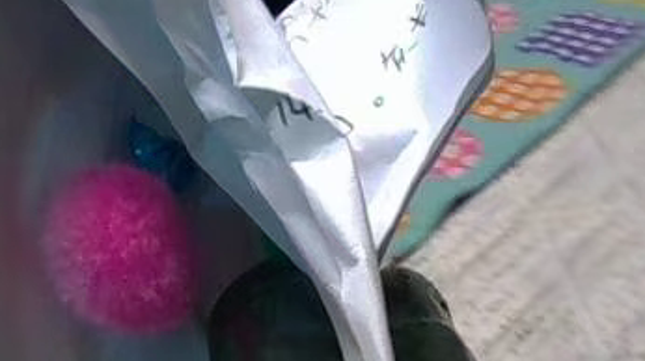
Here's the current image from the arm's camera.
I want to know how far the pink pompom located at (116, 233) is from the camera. 103 mm
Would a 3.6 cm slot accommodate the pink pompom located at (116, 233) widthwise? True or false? true
